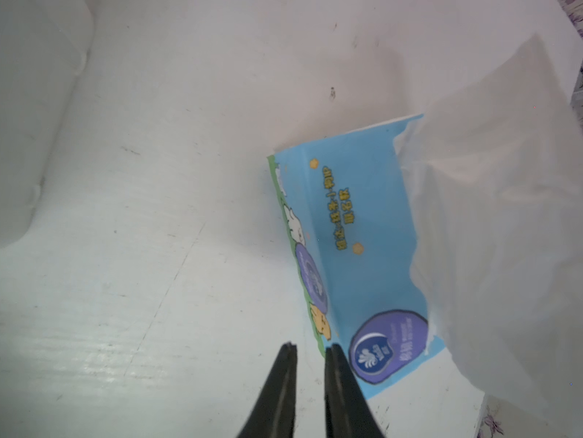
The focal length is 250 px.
Query: Depth-wise, pixel x=550, y=39 or pixel x=188, y=240: which comes first?
Result: Pixel x=188, y=240.
Query: Depth-wise, pixel x=286, y=129 or pixel x=164, y=54: which comes first?
Result: Pixel x=164, y=54.
Query: how far is it pixel x=188, y=240 to pixel x=286, y=129
Result: 8.6 centimeters.
Query: Measure how far pixel x=112, y=352 and pixel x=550, y=39 are from each other.
Result: 47.2 centimeters.
